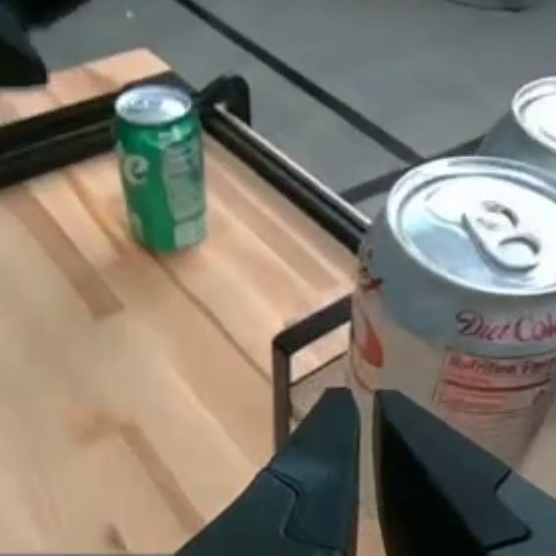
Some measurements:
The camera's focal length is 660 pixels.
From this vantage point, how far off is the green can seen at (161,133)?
46.7 cm, roughly.
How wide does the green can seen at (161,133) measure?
My estimate is 6.1 cm.
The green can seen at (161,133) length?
I'd put the green can seen at (161,133) at 12.6 cm.
